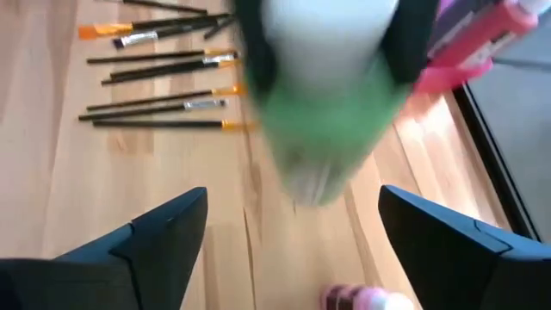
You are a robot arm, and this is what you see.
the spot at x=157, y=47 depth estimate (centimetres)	34
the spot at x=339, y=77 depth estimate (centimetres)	7
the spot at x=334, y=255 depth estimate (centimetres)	30
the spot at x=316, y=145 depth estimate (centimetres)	8
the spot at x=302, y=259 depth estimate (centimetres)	29
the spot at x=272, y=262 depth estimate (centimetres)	28
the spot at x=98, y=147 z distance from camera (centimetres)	28
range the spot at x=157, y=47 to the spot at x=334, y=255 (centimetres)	32
